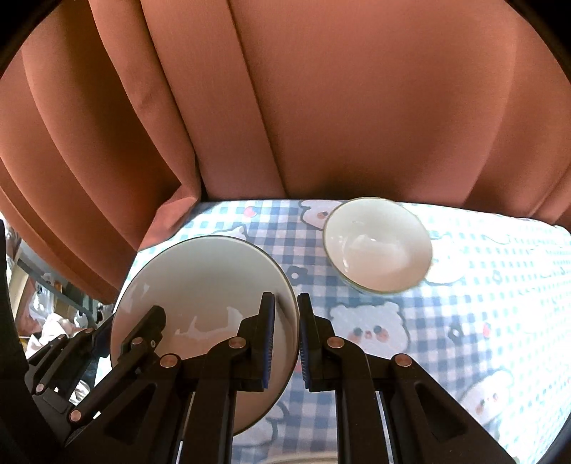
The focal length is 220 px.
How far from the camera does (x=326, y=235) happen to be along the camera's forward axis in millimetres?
227

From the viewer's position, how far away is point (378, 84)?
0.604 feet

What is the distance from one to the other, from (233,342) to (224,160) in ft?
0.884

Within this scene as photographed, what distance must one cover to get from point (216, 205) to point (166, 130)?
0.592 ft

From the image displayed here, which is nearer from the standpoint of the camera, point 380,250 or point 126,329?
point 126,329

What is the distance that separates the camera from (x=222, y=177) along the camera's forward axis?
1.044 ft

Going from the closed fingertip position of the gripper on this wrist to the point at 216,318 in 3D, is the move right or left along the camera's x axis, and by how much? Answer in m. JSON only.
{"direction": "left", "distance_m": 0.050}

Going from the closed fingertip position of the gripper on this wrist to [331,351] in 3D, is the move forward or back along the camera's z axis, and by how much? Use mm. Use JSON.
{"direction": "back", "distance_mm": 57}

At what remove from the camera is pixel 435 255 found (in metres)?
0.274

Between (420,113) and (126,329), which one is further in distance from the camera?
(420,113)

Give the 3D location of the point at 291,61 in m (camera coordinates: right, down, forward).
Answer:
(0.008, -0.197, 0.175)

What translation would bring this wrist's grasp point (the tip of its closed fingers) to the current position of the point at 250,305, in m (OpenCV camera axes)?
(-0.023, 0.004, 0.011)

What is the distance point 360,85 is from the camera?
0.190m

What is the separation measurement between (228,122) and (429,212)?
1.127 feet

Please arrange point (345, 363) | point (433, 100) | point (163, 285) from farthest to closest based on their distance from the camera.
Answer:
point (433, 100) > point (163, 285) > point (345, 363)

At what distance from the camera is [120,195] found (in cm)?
32.0

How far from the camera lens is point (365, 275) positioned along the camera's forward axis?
0.246 m

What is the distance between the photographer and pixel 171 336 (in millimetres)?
136

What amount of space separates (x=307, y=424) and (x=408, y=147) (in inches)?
14.41

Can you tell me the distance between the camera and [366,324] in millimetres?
234

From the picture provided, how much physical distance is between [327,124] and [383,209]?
12.8 cm

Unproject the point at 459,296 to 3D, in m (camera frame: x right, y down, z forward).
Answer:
(0.246, 0.072, 0.230)

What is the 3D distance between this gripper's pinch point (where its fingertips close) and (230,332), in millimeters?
50

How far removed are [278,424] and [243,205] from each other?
0.327 meters

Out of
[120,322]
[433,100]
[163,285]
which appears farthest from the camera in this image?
[433,100]

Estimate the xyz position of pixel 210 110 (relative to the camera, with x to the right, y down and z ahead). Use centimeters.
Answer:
(-8.7, -15.9, 21.4)

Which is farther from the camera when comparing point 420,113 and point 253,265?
point 420,113
